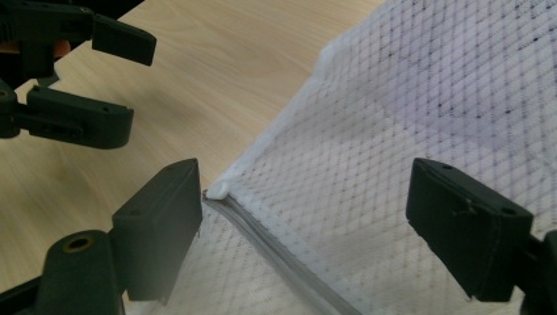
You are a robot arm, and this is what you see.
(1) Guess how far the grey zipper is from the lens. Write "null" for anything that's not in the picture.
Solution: About 161 mm
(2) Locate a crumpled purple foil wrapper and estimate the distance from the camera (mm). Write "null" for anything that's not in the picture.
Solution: null
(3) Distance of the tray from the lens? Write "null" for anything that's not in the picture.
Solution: null
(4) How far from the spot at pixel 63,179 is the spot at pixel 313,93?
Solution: About 206 mm
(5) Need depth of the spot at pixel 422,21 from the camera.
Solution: About 168 mm
